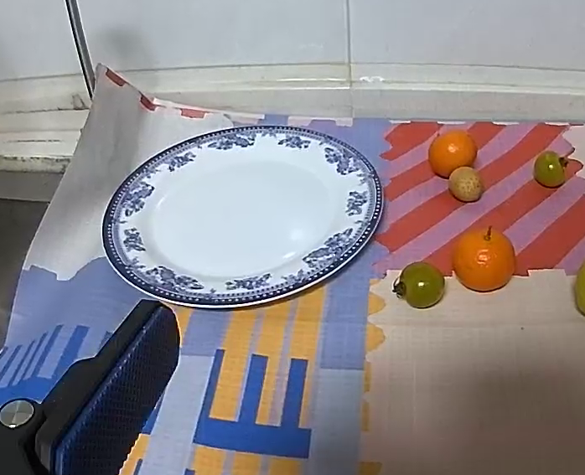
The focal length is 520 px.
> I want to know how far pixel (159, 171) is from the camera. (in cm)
42 centimeters
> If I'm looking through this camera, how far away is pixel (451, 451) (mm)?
246 millimeters
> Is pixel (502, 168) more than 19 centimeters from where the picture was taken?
yes
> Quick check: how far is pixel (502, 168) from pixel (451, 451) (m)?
0.25 meters
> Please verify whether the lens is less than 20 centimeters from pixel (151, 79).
no
